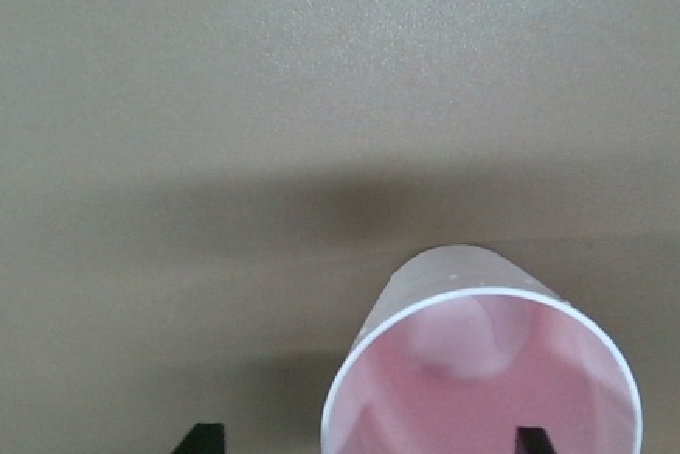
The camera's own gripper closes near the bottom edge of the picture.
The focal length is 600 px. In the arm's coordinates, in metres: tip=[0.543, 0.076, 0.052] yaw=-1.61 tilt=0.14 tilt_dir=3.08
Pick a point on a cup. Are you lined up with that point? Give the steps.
Cup: pixel (441, 386)
Where the gripper would land: (370, 449)
Offset right in the picture ≈ 0.021 m
Offset up in the picture ≈ -0.009 m (measured in the arm's xy plane; from this camera angle, the point appears above the landing spot)
Picture right, in the arm's axes = (cos(yaw), sin(yaw)) = (cos(-1.61), sin(-1.61)) = (-0.039, -0.999)
Picture up, in the arm's axes = (-sin(yaw), cos(yaw)) = (0.999, -0.039)
Move = offset right × picture right + offset up × picture up = 0.021 × (-0.039, -0.999) + (-0.009) × (0.999, -0.039) = (-0.010, -0.021) m
New position = tip + move = (0.543, 0.076) + (-0.010, -0.021) = (0.533, 0.055) m
Length of the move = √((-0.010)² + (-0.021)²) = 0.023 m
Lined up (within 0.02 m)? 0.023 ≥ 0.02, so no
